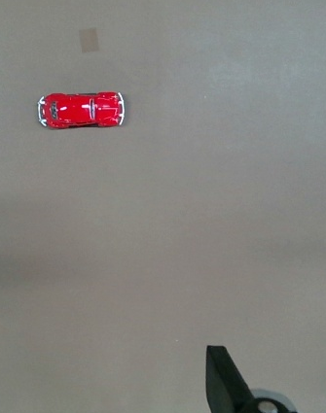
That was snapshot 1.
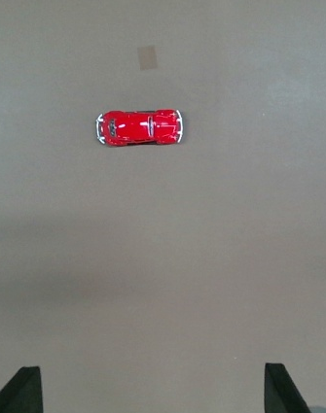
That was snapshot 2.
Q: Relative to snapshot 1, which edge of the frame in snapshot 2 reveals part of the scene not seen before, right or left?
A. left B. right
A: A
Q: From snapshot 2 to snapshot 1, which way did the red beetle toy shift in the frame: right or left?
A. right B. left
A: B
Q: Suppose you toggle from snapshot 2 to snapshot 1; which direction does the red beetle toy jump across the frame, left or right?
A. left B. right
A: A
